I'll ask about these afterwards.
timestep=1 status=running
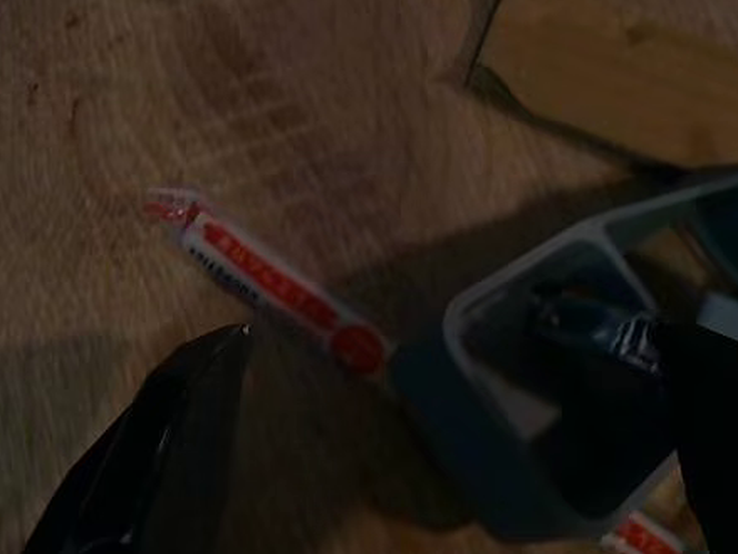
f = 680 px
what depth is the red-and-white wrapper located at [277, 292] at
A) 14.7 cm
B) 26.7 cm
A)
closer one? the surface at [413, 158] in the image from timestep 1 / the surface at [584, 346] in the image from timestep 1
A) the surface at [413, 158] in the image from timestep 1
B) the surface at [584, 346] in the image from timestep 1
B)
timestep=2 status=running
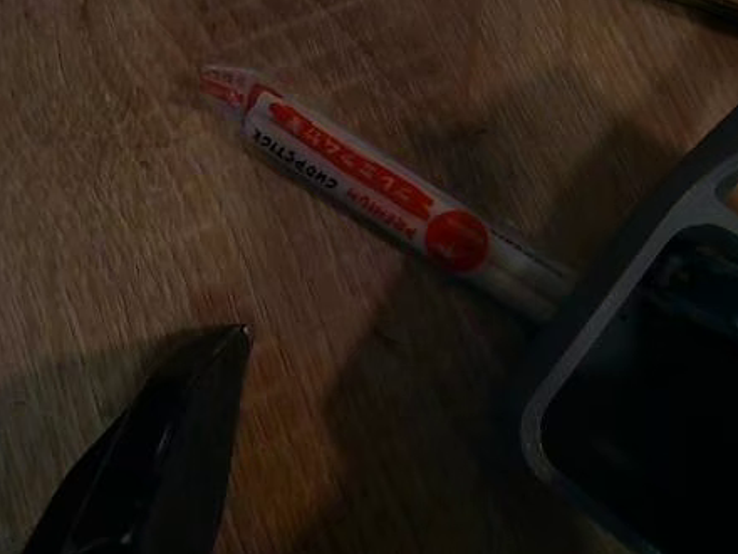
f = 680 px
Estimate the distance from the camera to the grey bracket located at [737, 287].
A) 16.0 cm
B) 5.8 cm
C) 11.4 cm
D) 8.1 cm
D)
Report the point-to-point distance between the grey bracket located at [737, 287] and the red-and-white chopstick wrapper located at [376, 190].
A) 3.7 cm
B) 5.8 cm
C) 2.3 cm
B)
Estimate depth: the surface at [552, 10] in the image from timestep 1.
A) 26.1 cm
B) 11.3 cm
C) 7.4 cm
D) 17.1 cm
D)
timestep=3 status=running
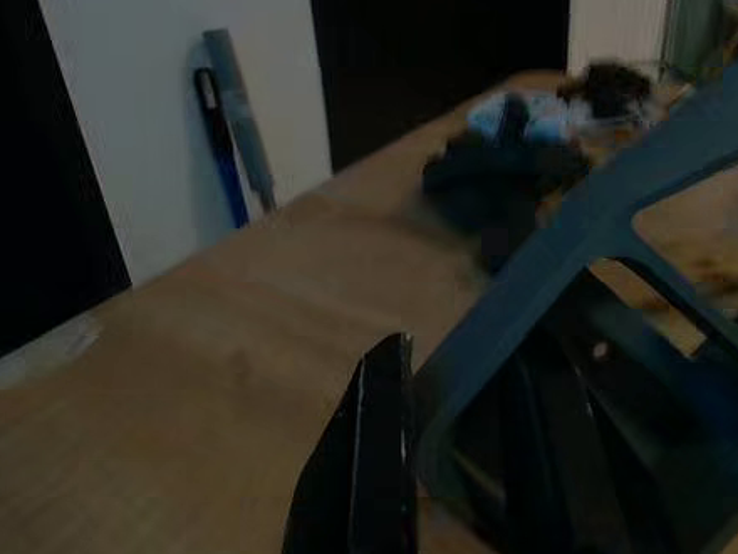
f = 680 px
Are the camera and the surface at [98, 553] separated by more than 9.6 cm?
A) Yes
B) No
A)
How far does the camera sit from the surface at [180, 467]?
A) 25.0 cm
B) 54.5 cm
A)
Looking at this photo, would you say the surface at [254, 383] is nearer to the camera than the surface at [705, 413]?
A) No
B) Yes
A)
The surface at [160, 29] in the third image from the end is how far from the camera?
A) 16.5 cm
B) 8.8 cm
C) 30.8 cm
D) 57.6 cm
A)
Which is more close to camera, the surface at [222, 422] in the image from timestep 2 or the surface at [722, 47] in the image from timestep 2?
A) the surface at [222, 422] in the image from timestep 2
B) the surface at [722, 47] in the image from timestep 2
A)
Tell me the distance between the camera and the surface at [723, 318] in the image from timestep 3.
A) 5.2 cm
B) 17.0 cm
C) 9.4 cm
C)
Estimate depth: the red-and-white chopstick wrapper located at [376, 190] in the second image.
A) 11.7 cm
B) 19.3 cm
A)
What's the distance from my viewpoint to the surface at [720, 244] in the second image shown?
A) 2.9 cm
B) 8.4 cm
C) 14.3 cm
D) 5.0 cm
B)
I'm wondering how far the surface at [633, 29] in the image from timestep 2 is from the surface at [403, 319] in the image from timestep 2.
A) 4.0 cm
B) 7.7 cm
B)
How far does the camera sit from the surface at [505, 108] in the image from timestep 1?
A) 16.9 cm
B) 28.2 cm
A)
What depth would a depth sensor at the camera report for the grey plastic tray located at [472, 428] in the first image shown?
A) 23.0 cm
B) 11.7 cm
B)
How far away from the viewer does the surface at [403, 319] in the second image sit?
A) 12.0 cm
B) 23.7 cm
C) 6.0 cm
A)
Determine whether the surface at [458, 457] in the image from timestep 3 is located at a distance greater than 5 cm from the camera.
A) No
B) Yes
B)
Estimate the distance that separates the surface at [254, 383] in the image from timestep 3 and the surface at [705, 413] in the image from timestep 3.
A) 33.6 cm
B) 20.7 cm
B)
